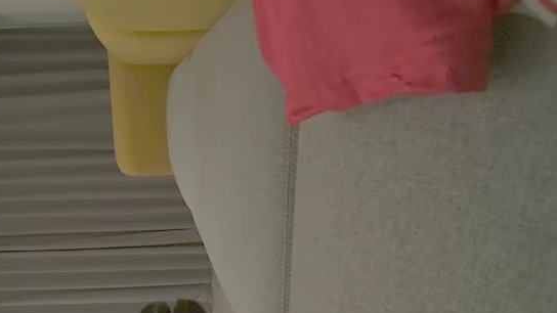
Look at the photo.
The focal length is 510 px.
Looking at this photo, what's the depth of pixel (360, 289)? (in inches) Roughly 10.3 inches.
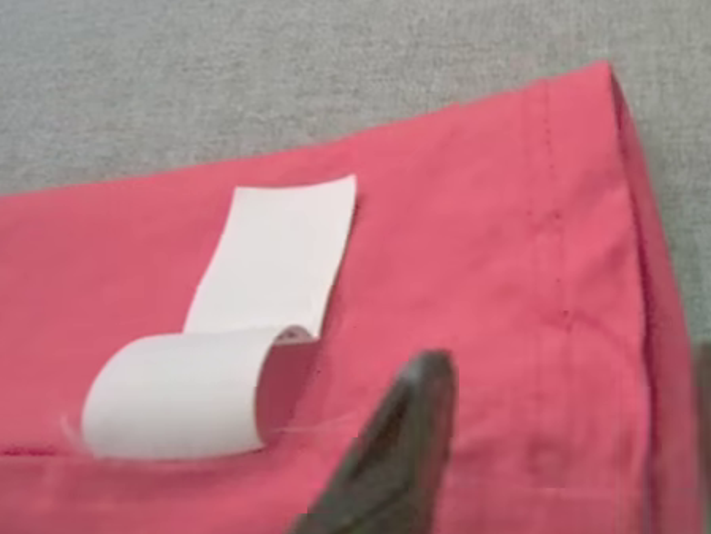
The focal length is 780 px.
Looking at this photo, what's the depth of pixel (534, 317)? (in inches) Roughly 4.7 inches.
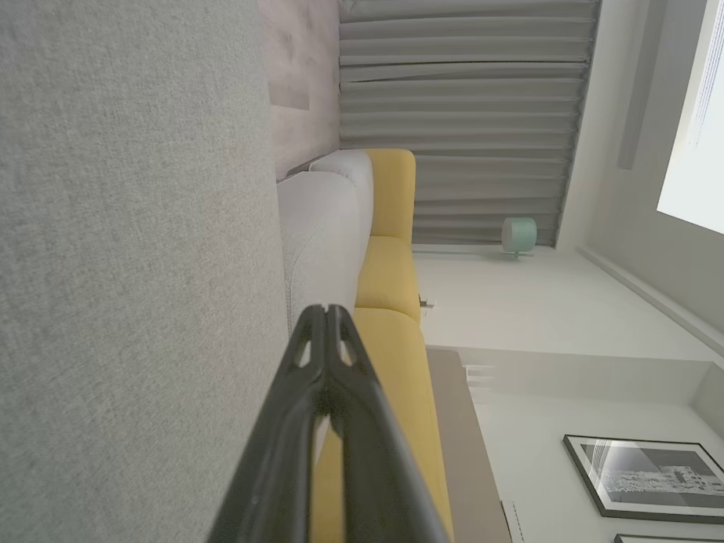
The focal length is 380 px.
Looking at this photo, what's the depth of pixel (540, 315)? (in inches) Roughly 97.0 inches.
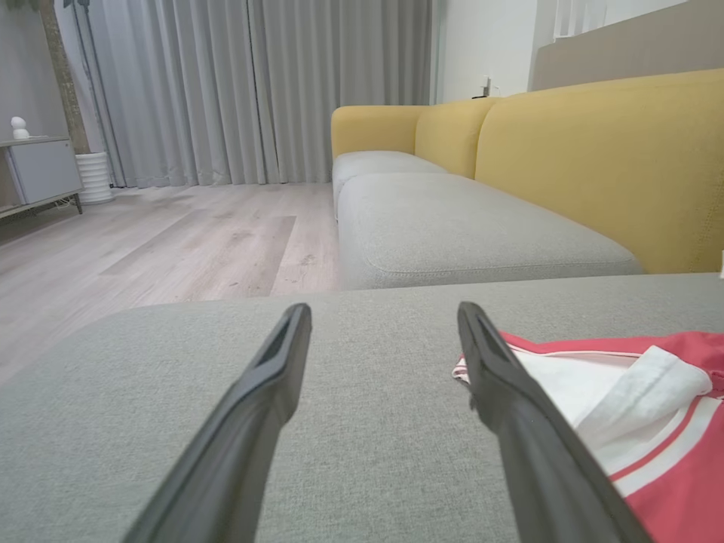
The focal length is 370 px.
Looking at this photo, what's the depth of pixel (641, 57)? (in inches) Roughly 41.8 inches.
